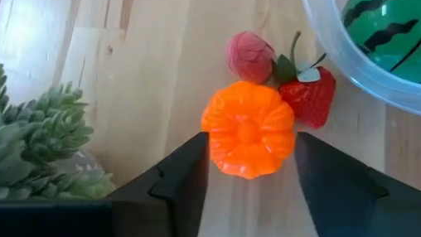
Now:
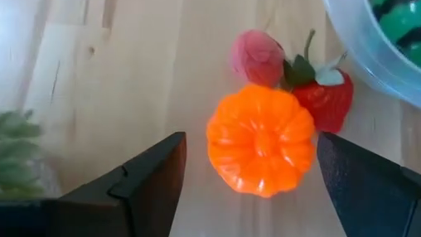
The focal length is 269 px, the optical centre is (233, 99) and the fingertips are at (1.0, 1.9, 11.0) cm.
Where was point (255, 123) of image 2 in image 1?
[237, 115]
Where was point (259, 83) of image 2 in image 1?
[248, 79]
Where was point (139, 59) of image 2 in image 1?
[150, 57]
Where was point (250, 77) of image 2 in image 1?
[241, 74]
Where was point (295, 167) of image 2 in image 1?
[272, 154]
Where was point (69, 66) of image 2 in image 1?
[91, 65]
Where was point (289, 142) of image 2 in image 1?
[268, 132]
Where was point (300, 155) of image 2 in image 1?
[276, 143]
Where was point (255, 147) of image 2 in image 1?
[238, 135]
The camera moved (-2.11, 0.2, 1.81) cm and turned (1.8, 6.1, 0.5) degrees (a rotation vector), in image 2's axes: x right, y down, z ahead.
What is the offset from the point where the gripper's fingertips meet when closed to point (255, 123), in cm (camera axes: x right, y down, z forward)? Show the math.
Same point in image 1: (237, 115)
Lens distortion: small
Corrected for the turn = (237, 115) rotated by (-1.8, -6.1, -0.5) degrees = (208, 124)
Disparity in x = 208 − 255 = -47 px
Pixels from centre = 208 − 233 = -25 px
Depth = (focal length × move right − pixels from centre × move ahead) ÷ disparity = (269 × (-2.11) − (-25) × 1.81) ÷ (-47) = (-567.59 − (-45.25)) ÷ (-47) = -522.34 ÷ (-47) = 11.1 cm
Right of the camera = (x − centre x) × depth ÷ focal length = (255 − 233) × 11.1 ÷ 269 = 0.9 cm
Down from the camera = (y − centre y) × depth ÷ focal length = (123 − 99) × 11.1 ÷ 269 = 1.0 cm
Offset = (right, down, depth) − fingertips = (0.9, 1.0, 11.1) − (1.0, 1.9, 11.0) = (-0.1, -0.9, 0.1) cm
Between the fingers? yes
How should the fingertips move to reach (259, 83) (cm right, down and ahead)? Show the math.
Same point in image 1: (248, 79)
Lens distortion: small
Corrected for the turn = (248, 79) rotated by (-1.8, -6.1, -0.5) degrees = (219, 87)
Disparity in x = 219 − 259 = -40 px
Pixels from centre = 219 − 233 = -14 px
Depth = (focal length × move right − pixels from centre × move ahead) ÷ disparity = (269 × (-2.11) − (-14) × 1.81) ÷ (-40) = (-567.59 − (-25.34)) ÷ (-40) = -542.25 ÷ (-40) = 13.6 cm
Right of the camera = (x − centre x) × depth ÷ focal length = (259 − 233) × 13.6 ÷ 269 = 1.3 cm
Down from the camera = (y − centre y) × depth ÷ focal length = (83 − 99) × 13.6 ÷ 269 = -0.8 cm
Offset = (right, down, depth) − fingertips = (1.3, -0.8, 13.6) − (1.0, 1.9, 11.0) = (0.3, -2.7, 2.6) cm
Between the fingers? no
